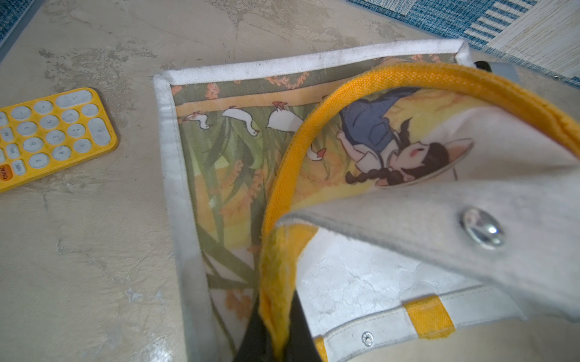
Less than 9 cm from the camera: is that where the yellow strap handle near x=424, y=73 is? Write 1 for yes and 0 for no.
0

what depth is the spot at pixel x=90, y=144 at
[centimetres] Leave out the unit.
23.4

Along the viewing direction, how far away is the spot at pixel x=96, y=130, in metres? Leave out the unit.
0.240

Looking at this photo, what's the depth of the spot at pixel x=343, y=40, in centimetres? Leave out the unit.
37.6

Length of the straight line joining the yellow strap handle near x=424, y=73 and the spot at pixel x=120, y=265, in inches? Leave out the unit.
12.6

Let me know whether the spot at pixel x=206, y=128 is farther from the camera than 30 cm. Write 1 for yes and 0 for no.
0

